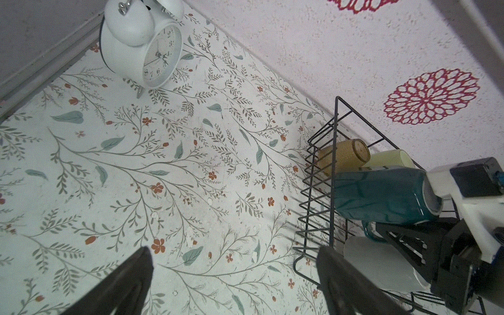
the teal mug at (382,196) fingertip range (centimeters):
25.4
